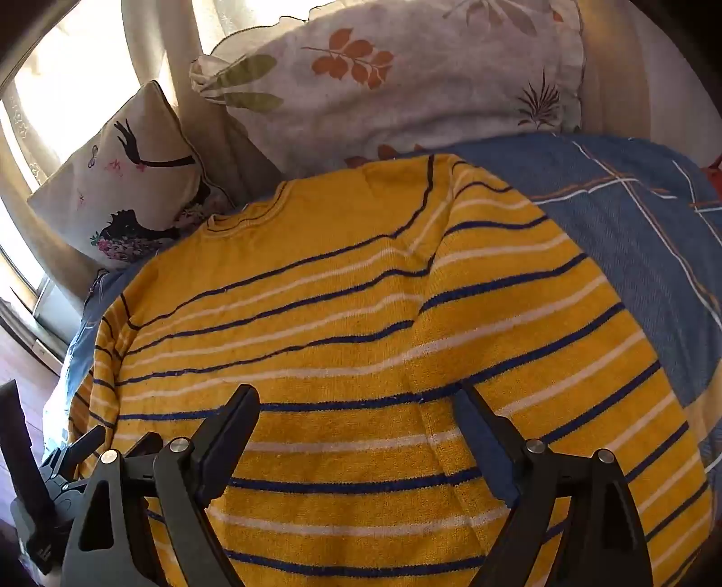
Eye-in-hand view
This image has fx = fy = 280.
1. Does point <516, 304> lie farther from the camera than point <351, 333>?
No.
2. Does point <261, 473> lie farther from the camera than point <506, 483>?
Yes.
3. Does point <129, 268> lie farther from the camera than point <497, 318>?
Yes.
4. Need depth of point <295, 537> from the camera. Roughly is fine. Don't use digits.
Nine centimetres.
